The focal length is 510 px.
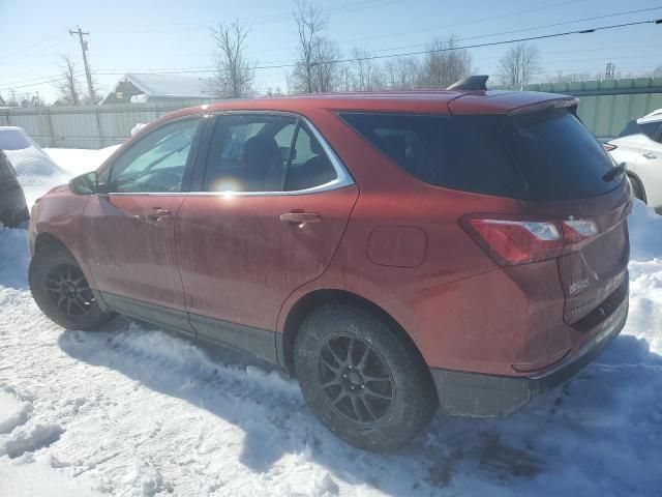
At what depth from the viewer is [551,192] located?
7.14 feet

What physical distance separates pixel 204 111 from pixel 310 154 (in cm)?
102

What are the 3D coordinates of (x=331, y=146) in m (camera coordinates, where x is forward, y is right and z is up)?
(2.62, 0.00, 0.52)

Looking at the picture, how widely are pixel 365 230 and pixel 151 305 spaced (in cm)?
195

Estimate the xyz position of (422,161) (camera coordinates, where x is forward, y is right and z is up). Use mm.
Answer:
(2348, 421, 402)

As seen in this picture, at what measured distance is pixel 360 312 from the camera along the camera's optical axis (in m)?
2.50

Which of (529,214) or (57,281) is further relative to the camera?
(57,281)

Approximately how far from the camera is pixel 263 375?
344 centimetres

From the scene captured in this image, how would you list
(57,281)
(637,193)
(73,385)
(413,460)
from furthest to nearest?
(637,193) > (57,281) > (73,385) > (413,460)

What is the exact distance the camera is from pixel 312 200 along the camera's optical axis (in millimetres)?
2600

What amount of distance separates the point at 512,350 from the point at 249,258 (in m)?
1.47

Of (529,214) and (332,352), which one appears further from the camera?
(332,352)

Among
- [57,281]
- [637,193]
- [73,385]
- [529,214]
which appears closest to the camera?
[529,214]

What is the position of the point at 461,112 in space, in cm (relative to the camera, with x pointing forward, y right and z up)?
(233, 60, 62)

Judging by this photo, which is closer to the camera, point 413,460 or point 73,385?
point 413,460

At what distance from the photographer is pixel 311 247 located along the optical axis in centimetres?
257

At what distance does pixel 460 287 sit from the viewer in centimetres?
216

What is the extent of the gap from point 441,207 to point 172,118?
85.5 inches

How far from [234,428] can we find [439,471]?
1.17 metres

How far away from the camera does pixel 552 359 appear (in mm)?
2174

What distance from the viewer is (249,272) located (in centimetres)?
288

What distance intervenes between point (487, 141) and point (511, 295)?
684mm

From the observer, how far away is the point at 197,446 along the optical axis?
9.18 feet
